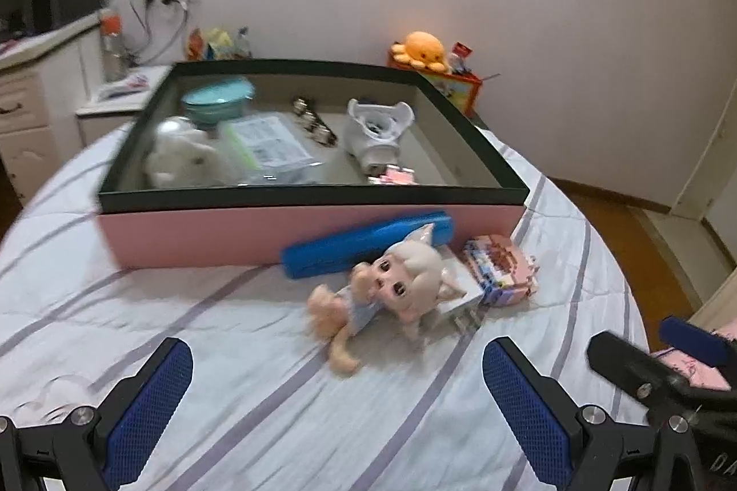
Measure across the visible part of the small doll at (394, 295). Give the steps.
Real span ≈ 7.6 cm
Edges: (321, 338), (445, 266)
Span in the image = √((445 - 321)² + (338 - 266)²) = 143 px
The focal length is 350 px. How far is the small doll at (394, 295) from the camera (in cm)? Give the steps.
Depth = focal length · real span / span in the image = 350 · 7.6 / 143 = 18.6 cm
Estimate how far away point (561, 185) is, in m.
1.745
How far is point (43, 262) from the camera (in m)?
0.184
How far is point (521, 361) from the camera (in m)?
0.088
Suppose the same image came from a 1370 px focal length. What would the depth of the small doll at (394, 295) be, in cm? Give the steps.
Depth = focal length · real span / span in the image = 1370 · 7.6 / 143 = 72.8 cm
